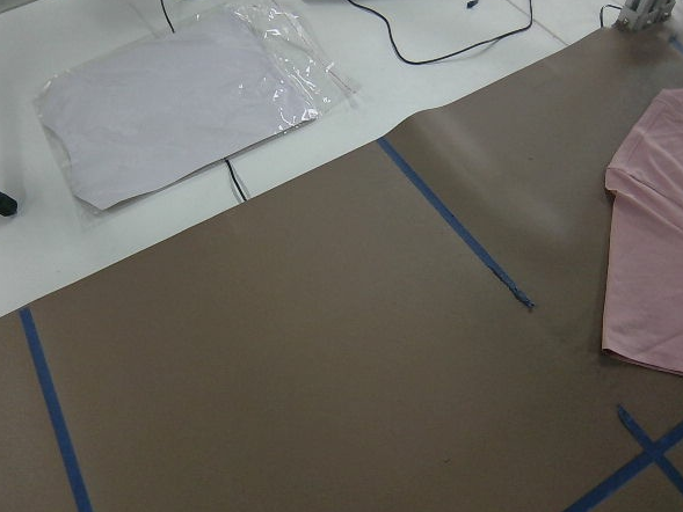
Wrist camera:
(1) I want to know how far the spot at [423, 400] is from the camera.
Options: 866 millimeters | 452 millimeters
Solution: 452 millimeters
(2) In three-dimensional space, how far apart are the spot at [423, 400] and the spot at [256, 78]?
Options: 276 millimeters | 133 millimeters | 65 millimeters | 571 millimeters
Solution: 571 millimeters
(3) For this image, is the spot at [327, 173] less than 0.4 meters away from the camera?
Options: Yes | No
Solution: No
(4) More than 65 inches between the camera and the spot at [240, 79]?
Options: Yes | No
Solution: No
